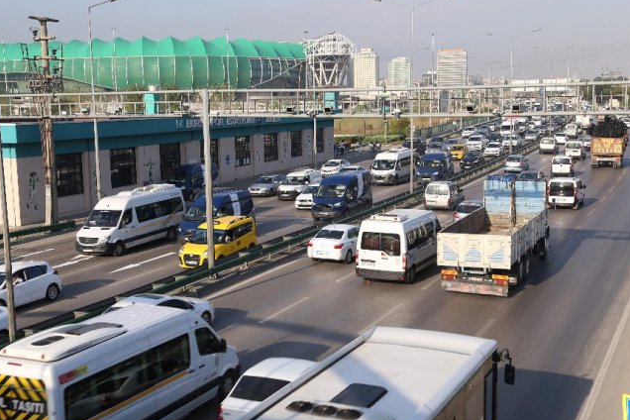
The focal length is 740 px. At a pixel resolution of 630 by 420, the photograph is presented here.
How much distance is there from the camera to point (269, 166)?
60.8 meters

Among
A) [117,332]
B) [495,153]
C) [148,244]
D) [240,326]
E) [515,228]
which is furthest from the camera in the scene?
[495,153]

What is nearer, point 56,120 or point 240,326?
point 240,326

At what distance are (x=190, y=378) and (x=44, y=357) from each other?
303 cm

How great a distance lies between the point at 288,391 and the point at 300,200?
32.1m

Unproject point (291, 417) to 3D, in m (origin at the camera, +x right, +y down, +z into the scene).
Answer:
(-0.24, 2.10, 7.52)

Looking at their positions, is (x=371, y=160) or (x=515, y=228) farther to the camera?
(x=371, y=160)

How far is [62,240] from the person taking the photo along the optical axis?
34.3 metres

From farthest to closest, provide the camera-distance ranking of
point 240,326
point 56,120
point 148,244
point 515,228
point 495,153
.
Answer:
1. point 495,153
2. point 56,120
3. point 148,244
4. point 515,228
5. point 240,326

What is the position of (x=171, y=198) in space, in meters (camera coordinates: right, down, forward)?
(-6.16, -0.49, 32.15)

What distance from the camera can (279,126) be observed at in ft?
201

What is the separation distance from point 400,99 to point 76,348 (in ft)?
63.2

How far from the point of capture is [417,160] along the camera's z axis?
5519 cm

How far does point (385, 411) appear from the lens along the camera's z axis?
303 inches

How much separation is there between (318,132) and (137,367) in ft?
190

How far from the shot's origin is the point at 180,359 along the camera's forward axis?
1247 cm

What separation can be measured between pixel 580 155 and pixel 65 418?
6010 cm

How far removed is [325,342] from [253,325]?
7.82 feet

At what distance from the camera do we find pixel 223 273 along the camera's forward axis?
2418 centimetres

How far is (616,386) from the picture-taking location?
562 inches

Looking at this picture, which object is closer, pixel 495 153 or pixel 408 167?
pixel 408 167

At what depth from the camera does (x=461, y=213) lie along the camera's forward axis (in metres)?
30.2

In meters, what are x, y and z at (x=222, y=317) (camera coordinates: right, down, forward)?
(-2.44, 2.83, 19.62)
